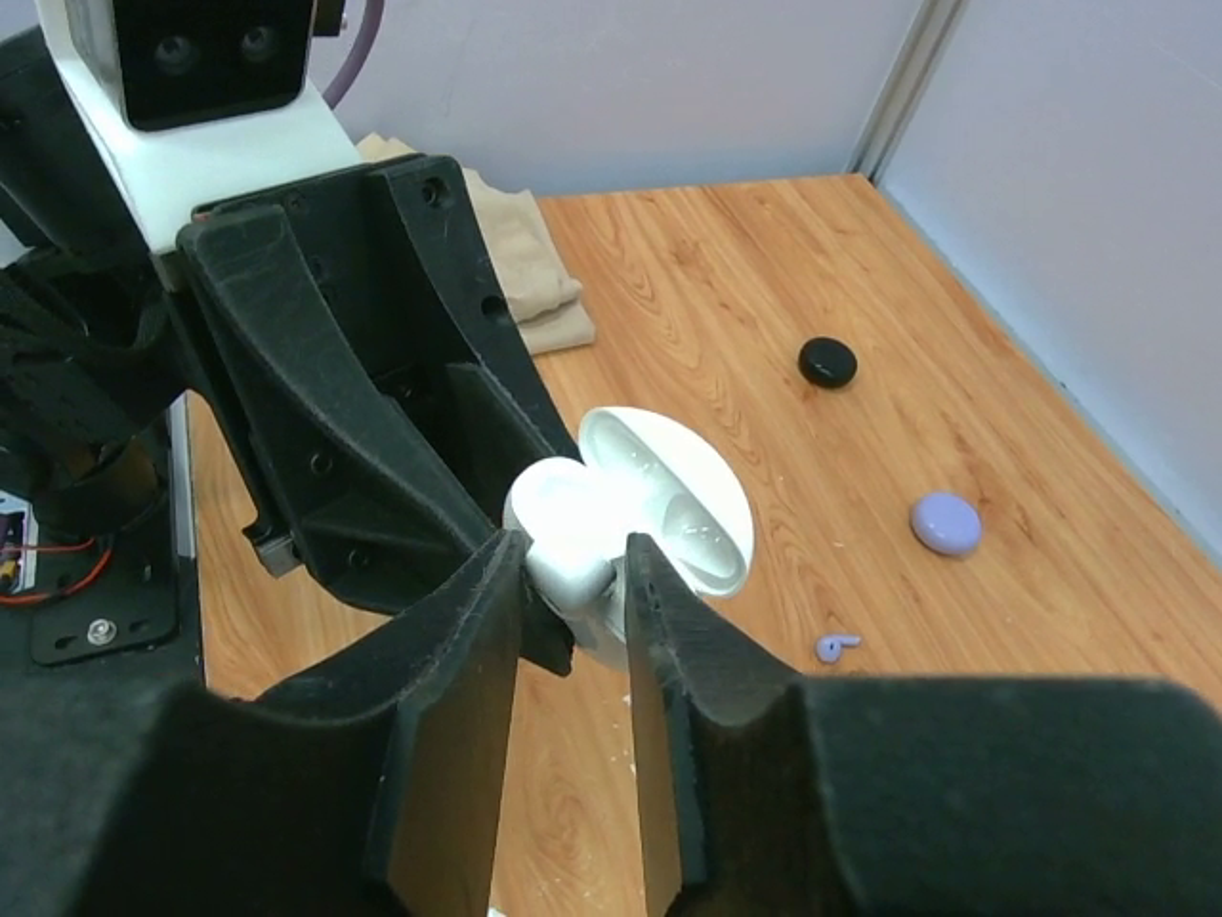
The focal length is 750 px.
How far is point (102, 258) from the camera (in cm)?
22.3
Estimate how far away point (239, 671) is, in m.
0.410
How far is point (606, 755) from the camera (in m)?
0.415
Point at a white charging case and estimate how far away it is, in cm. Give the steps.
Pixel: (652, 478)
Endpoints: (537, 587), (723, 461)
Size in the image = sqrt((723 - 537)^2 + (587 - 461)^2) = 225 px
Physical size ≈ 4.5 cm
Distance = focal length * physical size / size in the image = 750 * 4.5 / 225 = 15.0 cm
